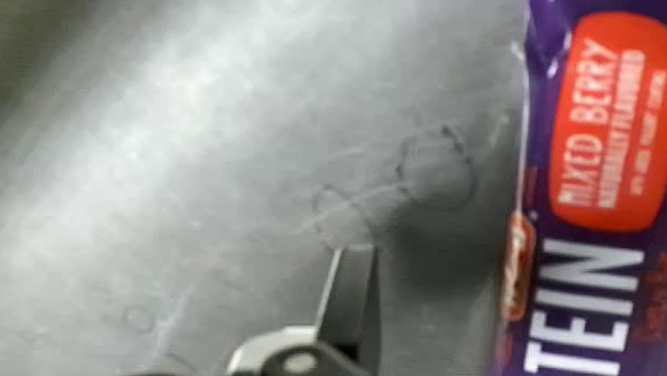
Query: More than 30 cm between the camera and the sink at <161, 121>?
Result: nope
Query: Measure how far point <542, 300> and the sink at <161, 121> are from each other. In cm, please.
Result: I get 8.1 cm.
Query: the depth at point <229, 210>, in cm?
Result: Around 17.6 cm.
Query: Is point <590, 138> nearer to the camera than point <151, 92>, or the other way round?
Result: Point <590, 138> is closer.
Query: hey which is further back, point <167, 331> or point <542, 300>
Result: It's point <167, 331>.
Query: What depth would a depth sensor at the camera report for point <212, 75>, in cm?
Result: The camera is 16.2 cm from point <212, 75>.
